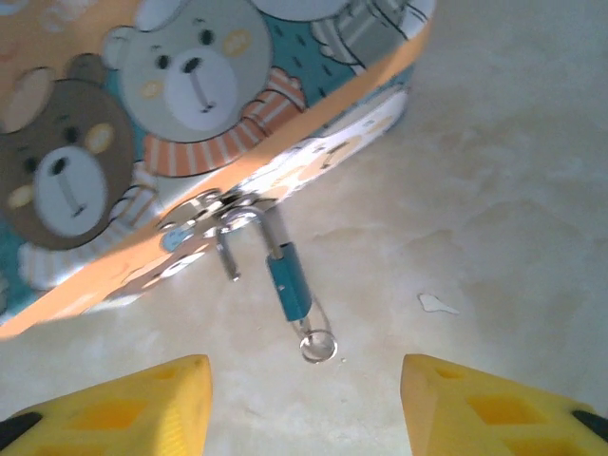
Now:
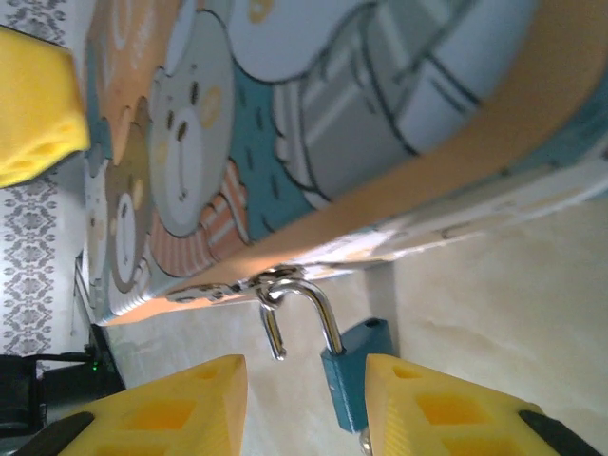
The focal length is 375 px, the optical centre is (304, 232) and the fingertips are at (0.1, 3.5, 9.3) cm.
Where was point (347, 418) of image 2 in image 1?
[296, 311]
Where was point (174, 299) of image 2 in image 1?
[159, 228]
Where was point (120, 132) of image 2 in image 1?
[18, 97]
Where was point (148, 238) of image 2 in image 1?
[141, 164]
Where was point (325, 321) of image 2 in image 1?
[267, 237]
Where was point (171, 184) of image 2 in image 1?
[182, 106]
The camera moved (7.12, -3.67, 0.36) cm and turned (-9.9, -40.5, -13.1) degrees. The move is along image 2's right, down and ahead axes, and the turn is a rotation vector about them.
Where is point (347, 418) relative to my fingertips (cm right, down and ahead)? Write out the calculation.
In image 1: (296, 311)
Lens distortion: small
With the camera's turn undone = (296, 311) rotated by (9.9, 40.5, 13.1) degrees = (587, 286)
Parallax in x = 587 − 347 = 240 px
Pixels from centre = 587 − 304 = 283 px
Depth = (focal length × move right − pixels from centre × move ahead) / parallax = (375 × 7.12 − 283 × 0.36) / 240 = (2670 − 101.88) / 240 = 2568.12 / 240 = 10.7 cm
Right of the camera = (x − centre x) × depth / focal length = (347 − 304) × 10.7 / 375 = 1.2 cm
Down from the camera = (y − centre y) × depth / focal length = (418 − 232) × 10.7 / 375 = 5.3 cm
From the fingertips = (right, down, depth) − fingertips = (1.2, 5.3, 10.7) − (0.1, 3.5, 9.3) = (1.1, 1.8, 1.4) cm
Between the fingers? no
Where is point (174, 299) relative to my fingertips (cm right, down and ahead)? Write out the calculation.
In image 1: (159, 228)
Lens distortion: small
With the camera's turn undone = (159, 228) rotated by (9.9, 40.5, 13.1) degrees = (447, 159)
Parallax in x = 447 − 174 = 273 px
Pixels from centre = 447 − 304 = 143 px
Depth = (focal length × move right − pixels from centre × move ahead) / parallax = (375 × 7.12 − 143 × 0.36) / 273 = (2670 − 51.48) / 273 = 2618.52 / 273 = 9.6 cm
Right of the camera = (x − centre x) × depth / focal length = (174 − 304) × 9.6 / 375 = -3.3 cm
Down from the camera = (y − centre y) × depth / focal length = (299 − 232) × 9.6 / 375 = 1.7 cm
From the fingertips = (right, down, depth) − fingertips = (-3.3, 1.7, 9.6) − (0.1, 3.5, 9.3) = (-3.4, -1.8, 0.3) cm
Between the fingers? maybe
